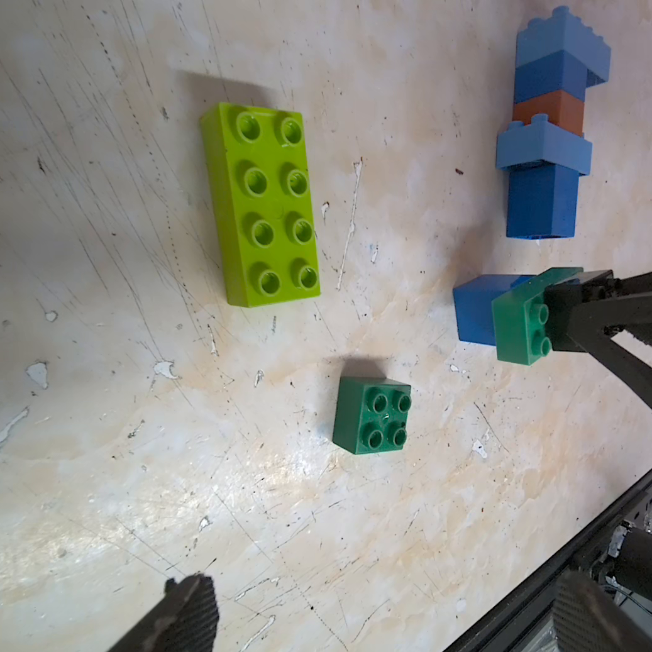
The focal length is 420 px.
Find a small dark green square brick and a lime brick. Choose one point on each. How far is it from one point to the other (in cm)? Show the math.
Small dark green square brick: pixel (373, 402), depth ≈ 19.3 cm
Lime brick: pixel (256, 150), depth ≈ 14.5 cm
Difference in the image plane ≈ 9.4 cm
Depth difference = 19.3 - 14.5 = 4.8 cm
Distance = sqrt(difference in the image plane^2 + depth difference^2) = sqrt(9.4^2 + 4.8^2) = 10.6 cm
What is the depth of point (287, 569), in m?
0.201
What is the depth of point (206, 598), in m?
0.094
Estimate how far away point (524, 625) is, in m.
0.374
